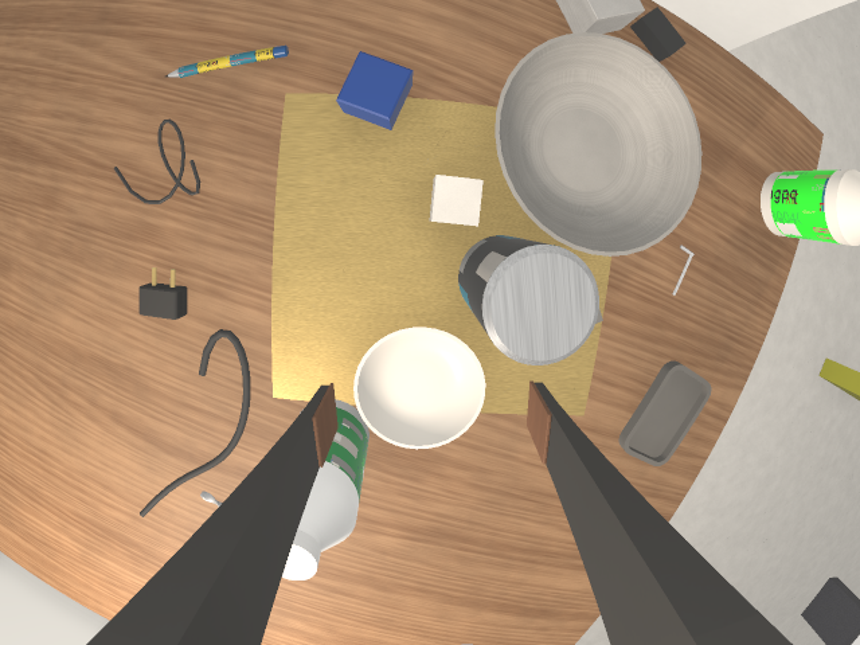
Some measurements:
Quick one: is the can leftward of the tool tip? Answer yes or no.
no

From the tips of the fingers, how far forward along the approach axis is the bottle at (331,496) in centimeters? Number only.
8.4

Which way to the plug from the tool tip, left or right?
left

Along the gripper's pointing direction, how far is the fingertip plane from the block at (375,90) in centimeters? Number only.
17.2

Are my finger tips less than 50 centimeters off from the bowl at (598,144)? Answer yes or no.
yes

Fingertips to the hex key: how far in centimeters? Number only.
31.7

